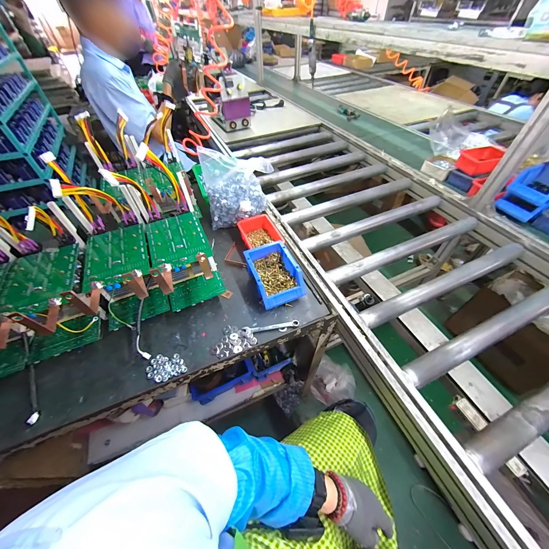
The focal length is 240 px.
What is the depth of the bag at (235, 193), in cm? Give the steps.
Edge pixels: (214, 150), (214, 230)
Real size across the view ≈ 24.1 cm
Size in the image = 230 - 150 = 80 px
Depth = focal length * real size / size in the image = 240 * 24.1 / 80 = 72.3 cm
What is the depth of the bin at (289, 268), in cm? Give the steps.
Edge pixels: (263, 245), (286, 303)
Real size across the view ≈ 15.8 cm
Size in the image = sqrt((286 - 263)^2 + (303 - 245)^2) = 62 px
Depth = focal length * real size / size in the image = 240 * 15.8 / 62 = 61.2 cm
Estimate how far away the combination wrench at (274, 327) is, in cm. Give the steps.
Edge pixels: (245, 332), (299, 324)
Real size across the view ≈ 12.5 cm
Size in the image = sqrt((299 - 245)^2 + (332 - 324)^2) = 55 px
Depth = focal length * real size / size in the image = 240 * 12.5 / 55 = 54.5 cm
